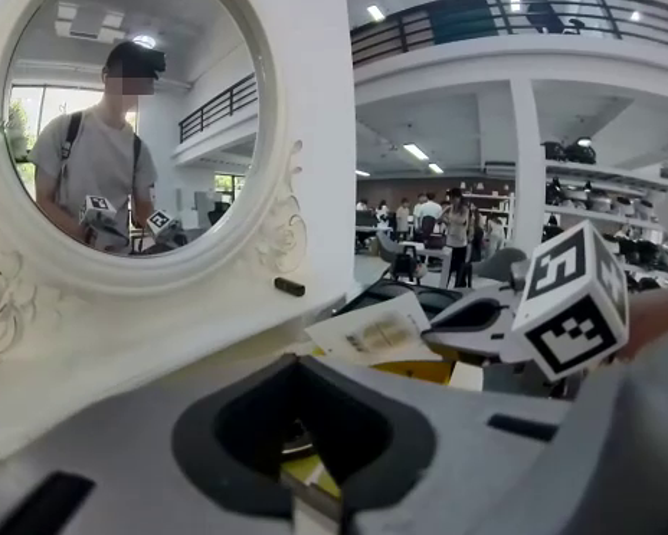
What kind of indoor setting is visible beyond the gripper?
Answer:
A large open workspace with shelves
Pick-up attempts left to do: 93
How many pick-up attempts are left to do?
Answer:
There are 93 pick-up attempts left to do.
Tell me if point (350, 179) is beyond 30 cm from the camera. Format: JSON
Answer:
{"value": true}
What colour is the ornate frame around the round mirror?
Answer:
The mirror's frame is white.
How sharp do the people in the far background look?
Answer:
They look small and somewhat blurry.
